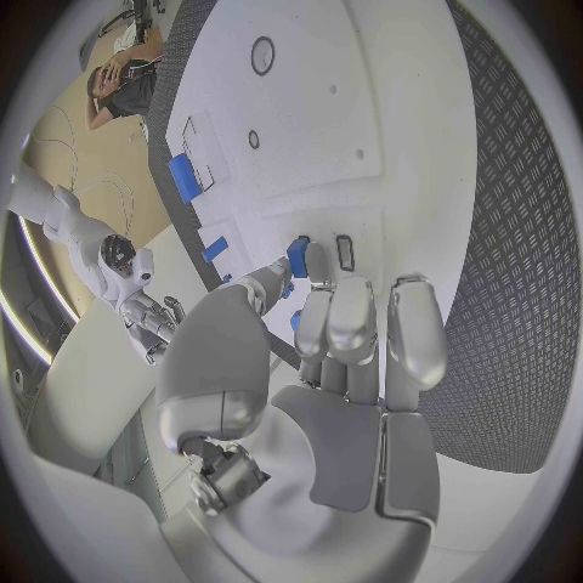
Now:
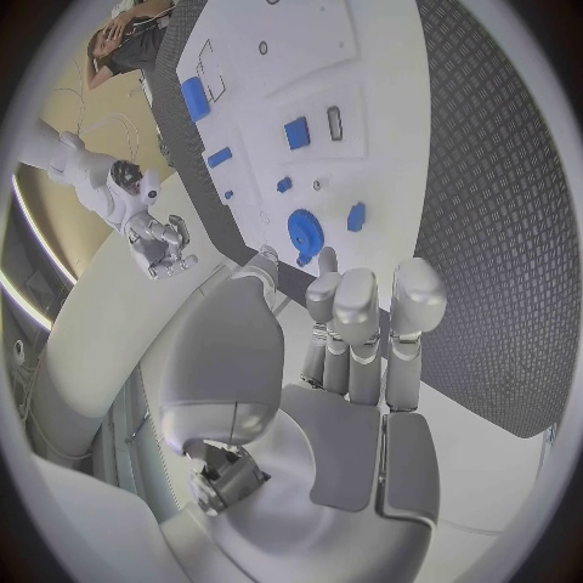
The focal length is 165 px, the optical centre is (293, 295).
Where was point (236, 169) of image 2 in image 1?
[234, 258]
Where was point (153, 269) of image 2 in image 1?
[151, 356]
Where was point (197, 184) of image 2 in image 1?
[196, 252]
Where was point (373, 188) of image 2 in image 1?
[385, 315]
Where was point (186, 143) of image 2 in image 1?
[182, 213]
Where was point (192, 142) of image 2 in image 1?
[188, 214]
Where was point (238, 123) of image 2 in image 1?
[233, 216]
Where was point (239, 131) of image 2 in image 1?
[235, 225]
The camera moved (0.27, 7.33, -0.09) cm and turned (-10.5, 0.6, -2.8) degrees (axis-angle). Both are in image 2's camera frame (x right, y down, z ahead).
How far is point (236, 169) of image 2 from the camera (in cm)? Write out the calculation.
In image 1: (234, 258)
Lens distortion: too large to triangulate
Estimated depth ≈ 22.9 cm
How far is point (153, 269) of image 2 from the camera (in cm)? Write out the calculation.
In image 1: (151, 356)
Lens distortion: too large to triangulate
Estimated depth ≈ 23.9 cm
